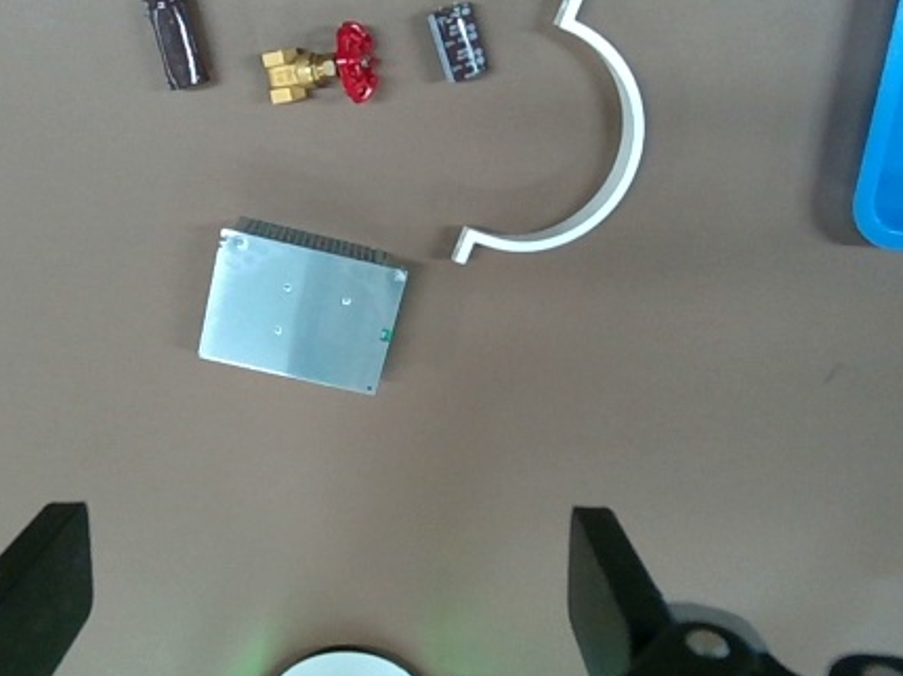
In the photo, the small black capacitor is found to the right of the gripper.
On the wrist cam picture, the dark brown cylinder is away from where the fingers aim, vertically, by 0.16m up.
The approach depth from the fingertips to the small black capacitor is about 0.38m.
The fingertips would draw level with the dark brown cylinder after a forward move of 0.38m.
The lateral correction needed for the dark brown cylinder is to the left.
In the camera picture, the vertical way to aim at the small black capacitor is up.
